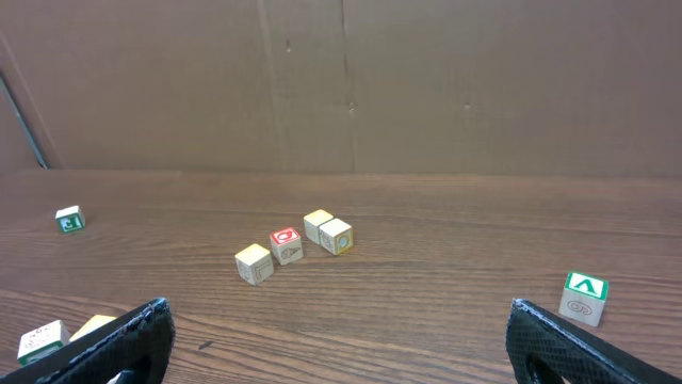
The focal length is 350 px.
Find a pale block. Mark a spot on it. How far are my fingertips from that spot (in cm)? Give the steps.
Where the fingertips would meet: pixel (337, 317), depth ~ 9.5 cm
Pale block: pixel (254, 259), depth ~ 38.1 cm
Forward = object depth - fingertip depth = 38.1 - 9.5 = 28.6 cm
Right of the fingertips ~ -9.2 cm
Down from the fingertips ~ 4.1 cm
Straight-line distance = sqrt(forward**2 + right**2 + down**2) = sqrt(28.6**2 + (-9.2)**2 + 4.1**2) = 30.3 cm
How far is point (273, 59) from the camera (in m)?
0.602
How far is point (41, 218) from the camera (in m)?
0.603
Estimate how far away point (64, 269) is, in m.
0.452
